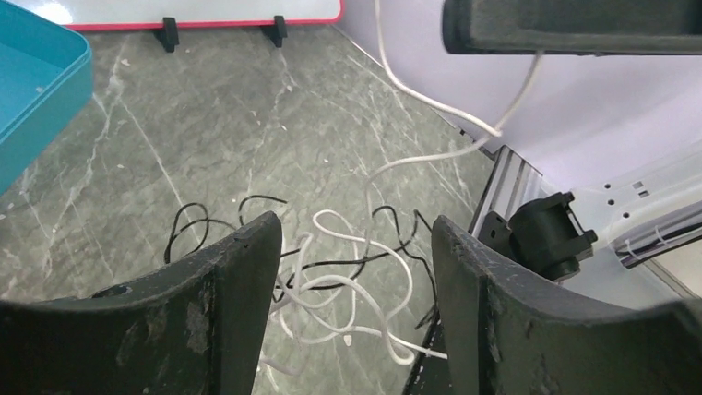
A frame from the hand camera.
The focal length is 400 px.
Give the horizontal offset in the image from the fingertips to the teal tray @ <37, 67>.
left by 12.7 inches
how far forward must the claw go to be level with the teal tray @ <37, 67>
approximately 9.5 inches
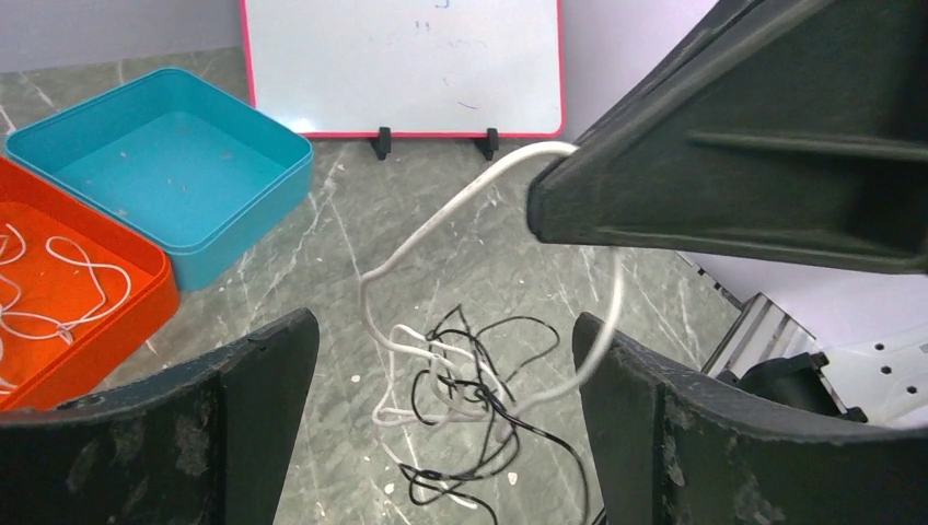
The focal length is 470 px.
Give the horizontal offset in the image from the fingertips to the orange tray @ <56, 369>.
left by 10.0 inches
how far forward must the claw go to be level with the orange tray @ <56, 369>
approximately 2.1 inches
